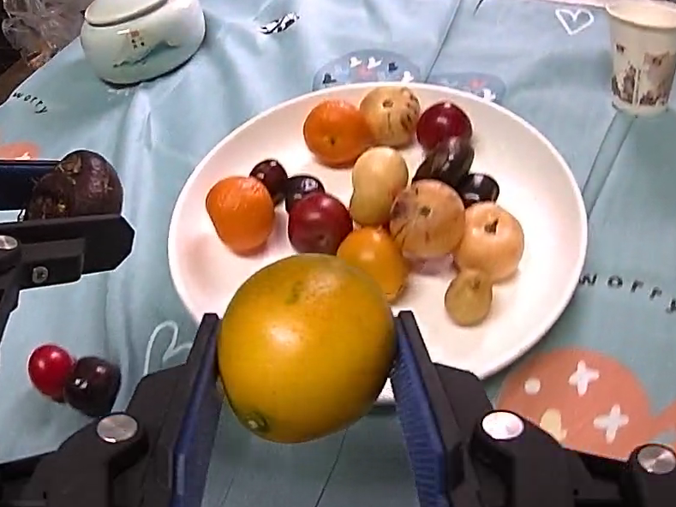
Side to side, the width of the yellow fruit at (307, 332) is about 37 millimeters.
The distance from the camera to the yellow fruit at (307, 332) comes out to 95 millimeters.
